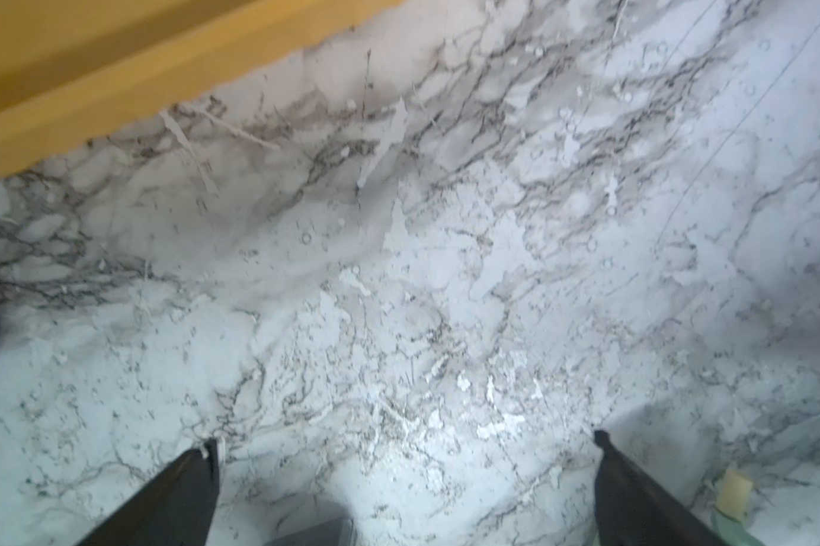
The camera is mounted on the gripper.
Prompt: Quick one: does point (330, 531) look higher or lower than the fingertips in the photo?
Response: In the photo, point (330, 531) appears lower than the fingertips.

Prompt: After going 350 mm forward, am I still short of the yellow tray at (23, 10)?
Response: no

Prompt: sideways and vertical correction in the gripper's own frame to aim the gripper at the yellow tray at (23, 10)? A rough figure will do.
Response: It's 0.19 m to the left and 0.10 m up.

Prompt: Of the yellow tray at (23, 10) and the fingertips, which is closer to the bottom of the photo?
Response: The fingertips are closer to the bottom edge than the yellow tray at (23, 10).

